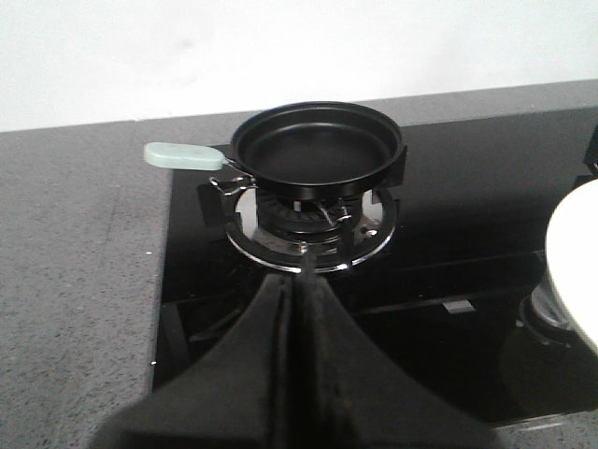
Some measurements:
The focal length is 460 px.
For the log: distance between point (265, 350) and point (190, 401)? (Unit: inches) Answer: Around 0.8 inches, point to point.
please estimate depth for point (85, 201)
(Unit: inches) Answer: Maybe 20.6 inches.
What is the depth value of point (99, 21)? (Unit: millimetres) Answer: 591 millimetres or so.
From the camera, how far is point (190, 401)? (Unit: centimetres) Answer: The camera is 6.1 centimetres from point (190, 401).
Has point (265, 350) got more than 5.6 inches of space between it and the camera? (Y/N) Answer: N
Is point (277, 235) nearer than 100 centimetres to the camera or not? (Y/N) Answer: Y
